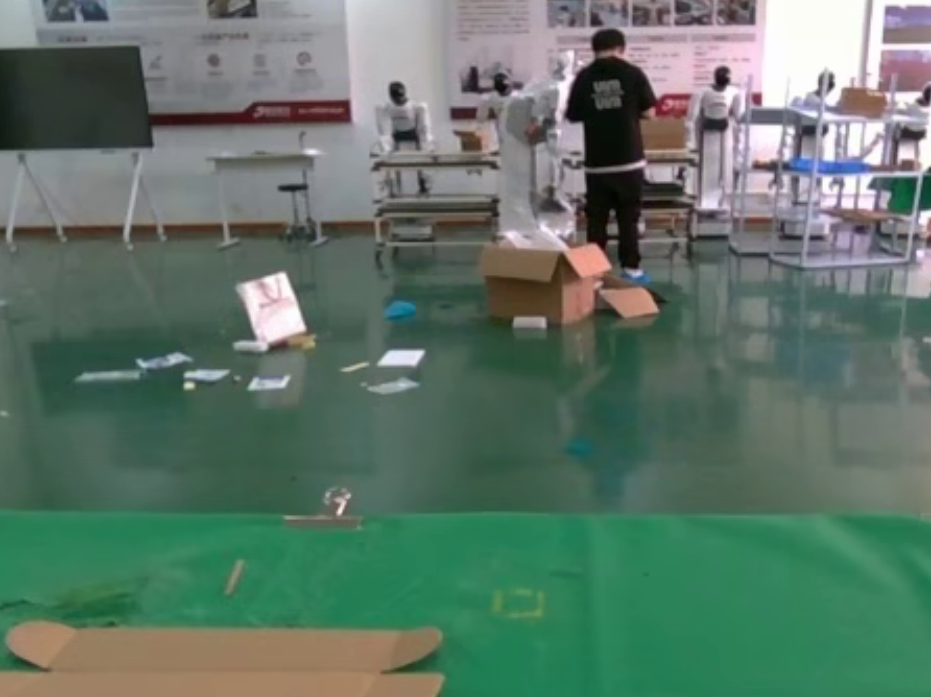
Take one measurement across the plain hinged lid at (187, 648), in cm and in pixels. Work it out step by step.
Real span: about 29.7 cm
Endpoints: (7, 645), (430, 654)
Span in pixels = sqrt((430 - 7)^2 + (654 - 645)^2) = 423 px
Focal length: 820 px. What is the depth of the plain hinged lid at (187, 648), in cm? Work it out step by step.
Depth = focal length * real span / span in pixels = 820 * 29.7 / 423 = 57.6 cm
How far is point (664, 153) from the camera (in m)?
6.583
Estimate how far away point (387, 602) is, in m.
0.637
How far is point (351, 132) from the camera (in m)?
7.308
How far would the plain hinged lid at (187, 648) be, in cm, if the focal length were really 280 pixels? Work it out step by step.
Depth = focal length * real span / span in pixels = 280 * 29.7 / 423 = 19.7 cm
